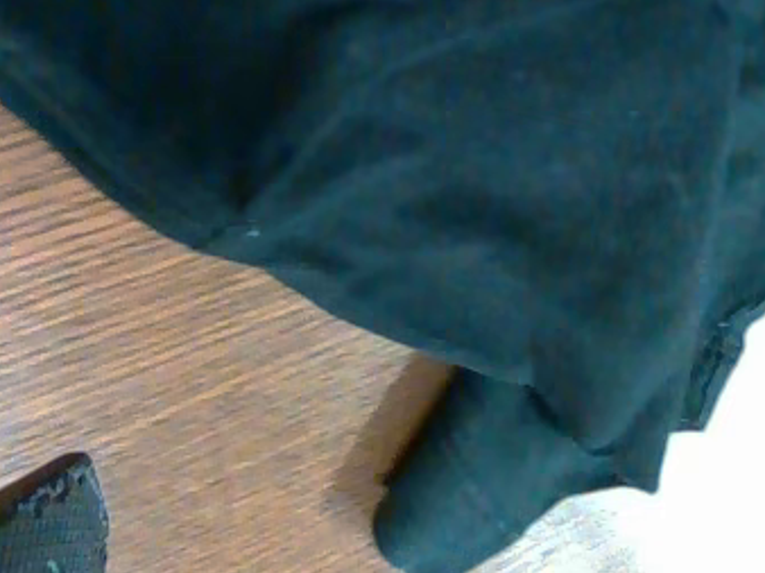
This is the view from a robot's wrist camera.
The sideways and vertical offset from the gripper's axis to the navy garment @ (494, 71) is 0.4 in right and 1.6 in up.
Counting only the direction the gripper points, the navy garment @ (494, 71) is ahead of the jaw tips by 2.3 in.
